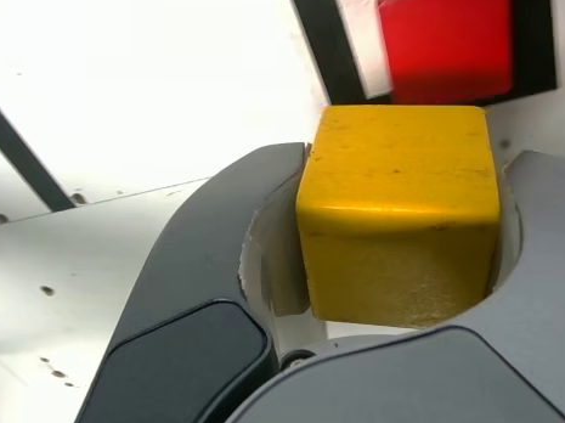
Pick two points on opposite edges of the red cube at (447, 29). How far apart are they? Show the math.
True span ≈ 4.0 cm
Edge pixels: (384, 40), (510, 20)
Span in the image = √((510 − 384)² + (40 − 20)²) = 128 px
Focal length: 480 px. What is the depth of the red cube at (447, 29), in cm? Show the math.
Depth = focal length × true span / span in the image = 480 × 4.0 / 128 = 15.0 cm
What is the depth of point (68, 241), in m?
0.304
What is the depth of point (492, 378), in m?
0.056
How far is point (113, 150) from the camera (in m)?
0.254
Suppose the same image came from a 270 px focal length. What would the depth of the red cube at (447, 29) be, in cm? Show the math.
Depth = focal length × true span / span in the image = 270 × 4.0 / 128 = 8.4 cm
